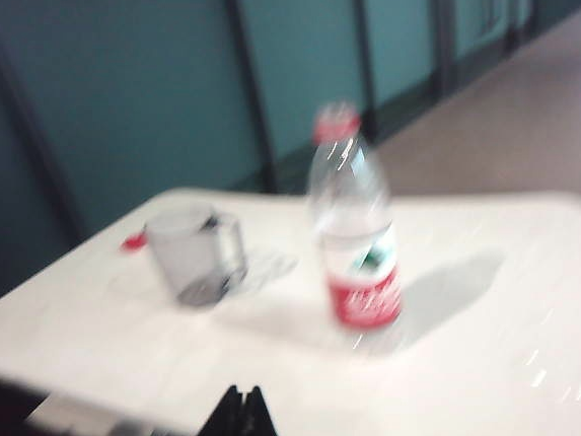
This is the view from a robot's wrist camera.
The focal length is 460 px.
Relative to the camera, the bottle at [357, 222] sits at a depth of 35.2 cm.
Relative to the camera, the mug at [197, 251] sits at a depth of 49.3 cm.
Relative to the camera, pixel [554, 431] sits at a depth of 32.0 cm.
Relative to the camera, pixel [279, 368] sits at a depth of 42.4 cm.
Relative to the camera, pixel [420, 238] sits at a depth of 58.1 cm.
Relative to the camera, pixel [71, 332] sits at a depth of 53.9 cm.
